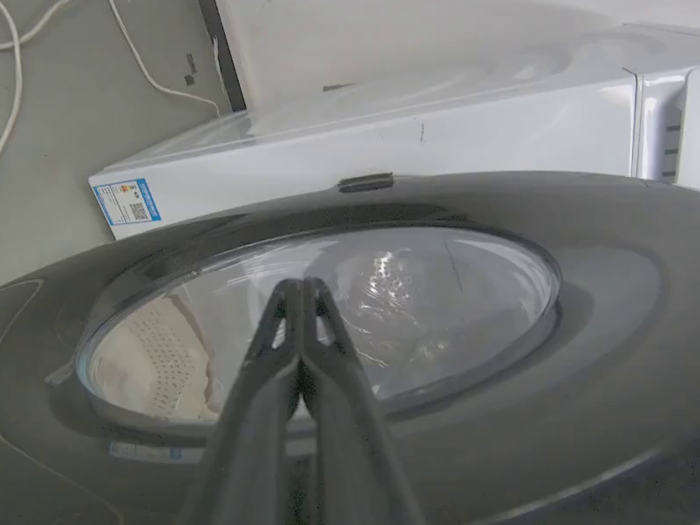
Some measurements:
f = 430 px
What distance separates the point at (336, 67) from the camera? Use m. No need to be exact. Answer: 1.01
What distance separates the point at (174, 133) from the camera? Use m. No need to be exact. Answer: 0.85
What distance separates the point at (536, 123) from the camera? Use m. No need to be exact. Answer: 0.54
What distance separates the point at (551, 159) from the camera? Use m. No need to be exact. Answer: 0.56
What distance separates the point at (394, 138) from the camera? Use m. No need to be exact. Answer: 0.57
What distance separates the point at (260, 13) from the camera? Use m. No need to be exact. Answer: 0.99
